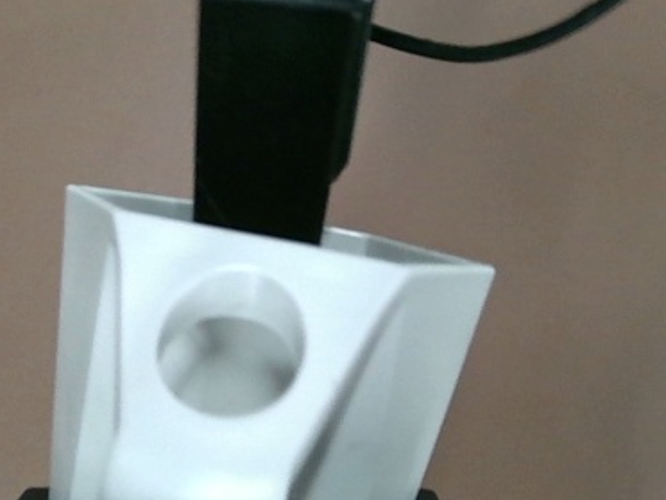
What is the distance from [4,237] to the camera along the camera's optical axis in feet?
1.838

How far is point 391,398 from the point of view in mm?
121

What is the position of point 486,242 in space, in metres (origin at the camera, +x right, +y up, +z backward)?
(0.137, 0.006, -0.646)

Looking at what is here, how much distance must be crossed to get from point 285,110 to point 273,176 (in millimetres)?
14

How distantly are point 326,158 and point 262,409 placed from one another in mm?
56

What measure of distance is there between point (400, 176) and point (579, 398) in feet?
0.825

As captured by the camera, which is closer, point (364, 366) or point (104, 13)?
point (364, 366)

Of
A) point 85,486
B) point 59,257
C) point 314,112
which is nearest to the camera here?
point 85,486

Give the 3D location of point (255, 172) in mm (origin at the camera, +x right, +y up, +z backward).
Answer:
(-16, 16, -144)

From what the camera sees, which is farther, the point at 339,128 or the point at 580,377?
the point at 580,377

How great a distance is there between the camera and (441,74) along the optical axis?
0.686 meters

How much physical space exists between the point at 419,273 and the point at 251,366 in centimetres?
3.2

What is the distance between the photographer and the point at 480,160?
66.8 cm

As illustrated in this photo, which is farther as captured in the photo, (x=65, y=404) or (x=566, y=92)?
(x=566, y=92)

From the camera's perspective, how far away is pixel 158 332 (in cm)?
10.6

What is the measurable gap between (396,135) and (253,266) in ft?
1.842

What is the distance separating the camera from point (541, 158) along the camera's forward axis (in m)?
0.681

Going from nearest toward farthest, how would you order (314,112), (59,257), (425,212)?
(314,112), (59,257), (425,212)

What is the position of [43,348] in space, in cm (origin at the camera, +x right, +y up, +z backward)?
(-23.5, -8.0, -54.2)

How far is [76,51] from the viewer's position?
2.033 feet

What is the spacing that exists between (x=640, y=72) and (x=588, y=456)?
0.385 m

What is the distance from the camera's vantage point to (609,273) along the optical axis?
2.170 feet

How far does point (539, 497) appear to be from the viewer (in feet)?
1.938
